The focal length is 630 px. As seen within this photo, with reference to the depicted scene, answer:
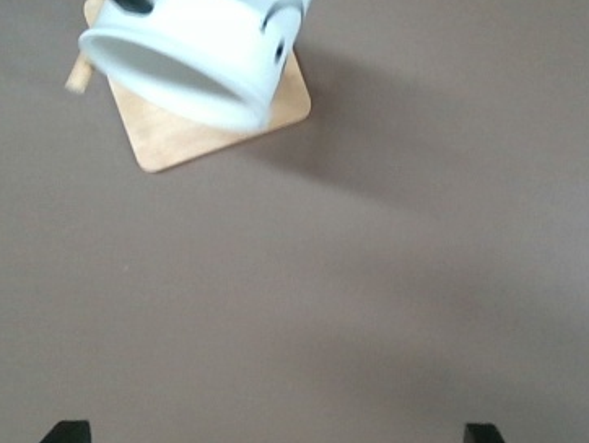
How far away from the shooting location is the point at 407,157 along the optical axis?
1.826 feet

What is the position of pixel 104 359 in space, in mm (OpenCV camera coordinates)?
(-172, 125, 578)

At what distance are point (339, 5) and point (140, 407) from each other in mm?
402

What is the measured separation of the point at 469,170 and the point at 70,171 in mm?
355

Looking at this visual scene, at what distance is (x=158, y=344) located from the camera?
0.575 meters

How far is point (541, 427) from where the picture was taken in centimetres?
56.6

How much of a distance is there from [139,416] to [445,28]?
44.3 cm

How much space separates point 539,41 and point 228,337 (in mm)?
381

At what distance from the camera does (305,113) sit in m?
0.553

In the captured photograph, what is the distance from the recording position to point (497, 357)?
564 mm

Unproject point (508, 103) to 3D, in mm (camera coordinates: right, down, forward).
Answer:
(189, -104, 550)

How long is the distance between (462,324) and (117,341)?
31.2 cm

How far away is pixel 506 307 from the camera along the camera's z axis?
1.839 ft

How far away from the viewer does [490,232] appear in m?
0.557

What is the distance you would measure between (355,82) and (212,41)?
30.4 cm

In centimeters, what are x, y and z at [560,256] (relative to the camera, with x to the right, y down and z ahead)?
(23.9, 3.1, 55.6)

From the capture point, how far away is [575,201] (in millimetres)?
553

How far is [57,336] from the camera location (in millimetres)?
579
